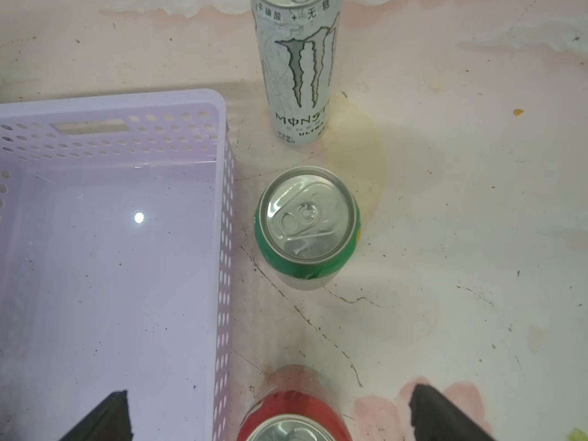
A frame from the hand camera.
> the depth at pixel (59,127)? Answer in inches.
That's 10.6 in.
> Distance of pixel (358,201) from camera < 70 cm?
yep
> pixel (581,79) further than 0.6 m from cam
nope
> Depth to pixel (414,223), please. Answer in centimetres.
Approximately 28.9 cm.
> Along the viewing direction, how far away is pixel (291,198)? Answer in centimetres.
Its depth is about 17.7 cm.
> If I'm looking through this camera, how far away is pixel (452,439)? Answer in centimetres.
Depth: 7.5 cm.
